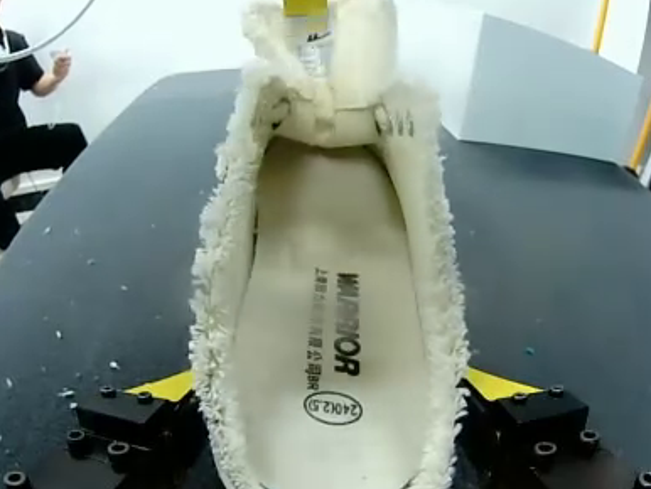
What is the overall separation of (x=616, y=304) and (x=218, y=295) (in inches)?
8.93

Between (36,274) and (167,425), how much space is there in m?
0.163

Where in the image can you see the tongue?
[334,41]

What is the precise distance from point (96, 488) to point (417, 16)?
515mm

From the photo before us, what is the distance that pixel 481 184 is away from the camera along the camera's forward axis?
0.272 m

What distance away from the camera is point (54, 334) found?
132 mm

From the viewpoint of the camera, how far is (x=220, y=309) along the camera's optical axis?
0.094m

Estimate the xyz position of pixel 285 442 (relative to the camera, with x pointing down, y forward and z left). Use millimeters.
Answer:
(56, 89, 12)

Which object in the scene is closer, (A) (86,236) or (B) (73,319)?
(B) (73,319)

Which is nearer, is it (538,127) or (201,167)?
(201,167)

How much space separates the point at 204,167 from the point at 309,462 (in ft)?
0.762

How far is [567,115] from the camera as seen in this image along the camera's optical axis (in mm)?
336

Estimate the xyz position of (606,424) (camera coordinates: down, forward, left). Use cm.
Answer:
(8.2, 10.8, -12.6)

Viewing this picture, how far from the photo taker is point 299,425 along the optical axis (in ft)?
0.307

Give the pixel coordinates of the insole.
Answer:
[326, 317]

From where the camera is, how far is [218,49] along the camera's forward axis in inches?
48.43

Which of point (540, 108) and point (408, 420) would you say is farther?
point (540, 108)

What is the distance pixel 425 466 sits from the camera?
3.07 inches

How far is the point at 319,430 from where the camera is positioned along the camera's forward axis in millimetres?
93
